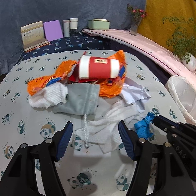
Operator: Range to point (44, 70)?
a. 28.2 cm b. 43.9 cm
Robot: a
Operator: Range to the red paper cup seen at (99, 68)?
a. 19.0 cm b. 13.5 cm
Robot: a
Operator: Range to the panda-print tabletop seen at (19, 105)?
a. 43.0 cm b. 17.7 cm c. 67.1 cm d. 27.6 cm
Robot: b
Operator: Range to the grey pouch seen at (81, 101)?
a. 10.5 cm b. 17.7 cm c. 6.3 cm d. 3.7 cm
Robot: b
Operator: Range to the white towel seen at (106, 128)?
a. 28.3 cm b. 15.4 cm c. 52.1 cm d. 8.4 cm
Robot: b
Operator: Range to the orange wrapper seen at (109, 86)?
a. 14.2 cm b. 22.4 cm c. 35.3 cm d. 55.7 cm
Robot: b
